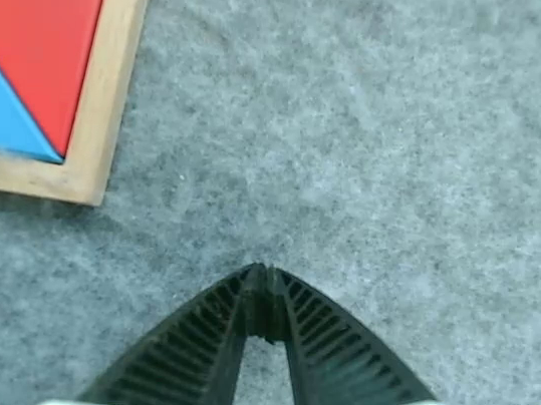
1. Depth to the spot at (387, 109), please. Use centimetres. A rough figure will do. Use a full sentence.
In camera coordinates, the spot at (387, 109) has a depth of 14 cm.
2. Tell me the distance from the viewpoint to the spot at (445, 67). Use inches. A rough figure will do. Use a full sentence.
In this image, the depth of the spot at (445, 67) is roughly 6 in.
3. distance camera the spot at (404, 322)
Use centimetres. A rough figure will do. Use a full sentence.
The spot at (404, 322) has a depth from the camera of 13 cm.
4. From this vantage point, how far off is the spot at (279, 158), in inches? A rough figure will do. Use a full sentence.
The spot at (279, 158) appears at a camera distance of 5 in.
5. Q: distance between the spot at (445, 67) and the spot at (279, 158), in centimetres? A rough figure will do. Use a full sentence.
The distance separating the spot at (445, 67) and the spot at (279, 158) is roughly 6 cm.
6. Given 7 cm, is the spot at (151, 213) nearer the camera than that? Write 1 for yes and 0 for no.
0
